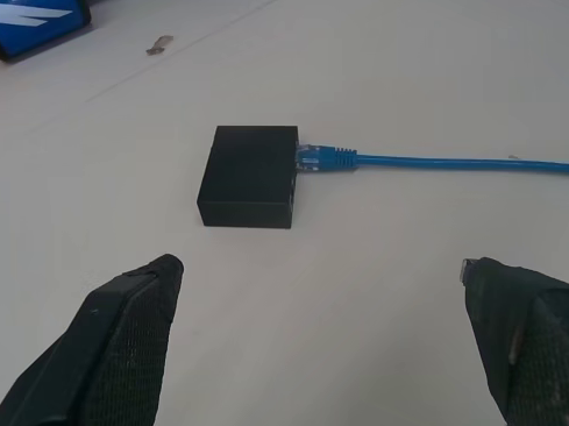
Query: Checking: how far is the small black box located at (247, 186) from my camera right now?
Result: Approximately 220mm.
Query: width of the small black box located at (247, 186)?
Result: Maybe 45mm.
